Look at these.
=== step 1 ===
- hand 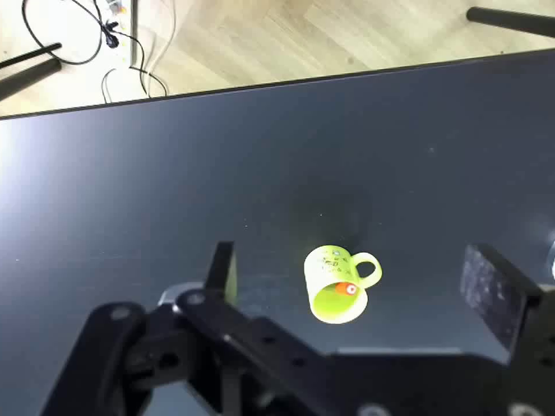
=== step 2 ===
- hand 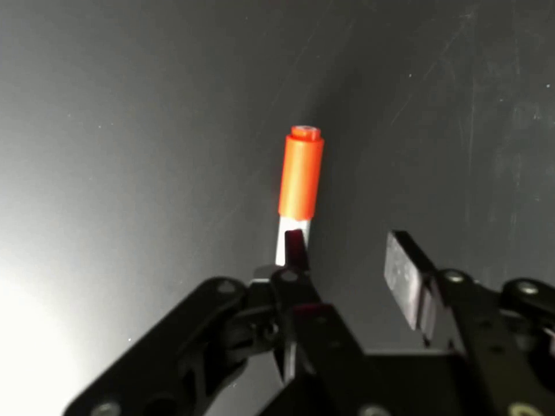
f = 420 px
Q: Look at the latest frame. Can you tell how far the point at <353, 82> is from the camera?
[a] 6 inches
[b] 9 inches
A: b
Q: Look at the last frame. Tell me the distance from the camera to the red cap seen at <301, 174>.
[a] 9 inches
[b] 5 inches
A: a
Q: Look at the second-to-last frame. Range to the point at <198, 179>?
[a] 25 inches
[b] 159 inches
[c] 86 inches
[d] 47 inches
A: a
